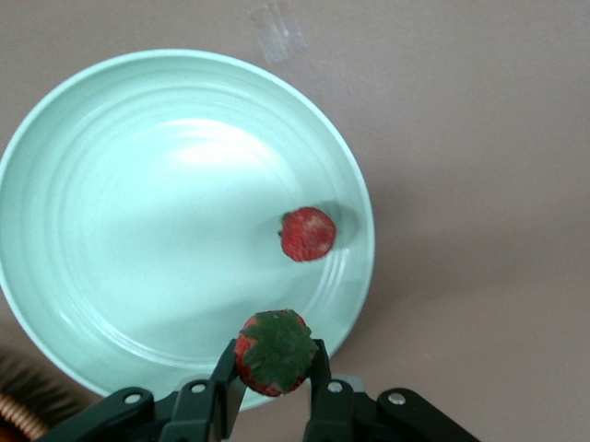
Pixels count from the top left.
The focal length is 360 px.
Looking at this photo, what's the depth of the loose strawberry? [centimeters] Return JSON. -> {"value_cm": 18.3}
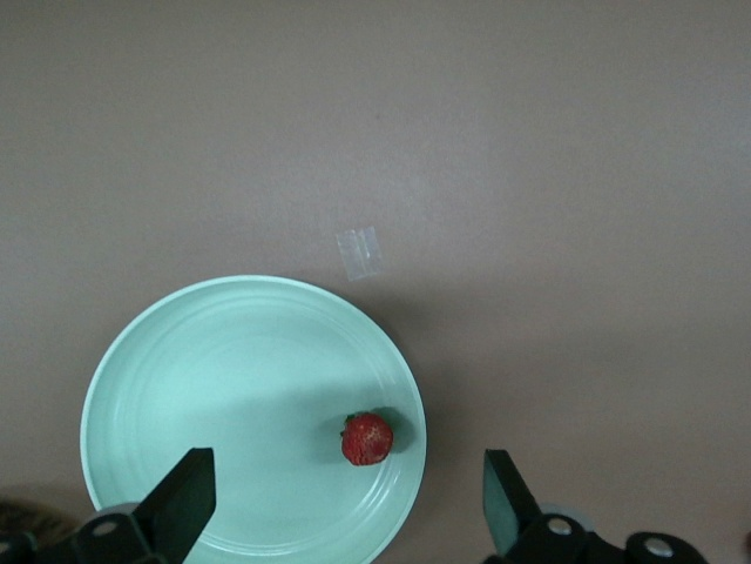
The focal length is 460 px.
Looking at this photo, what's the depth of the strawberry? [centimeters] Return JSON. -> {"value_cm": 26.0}
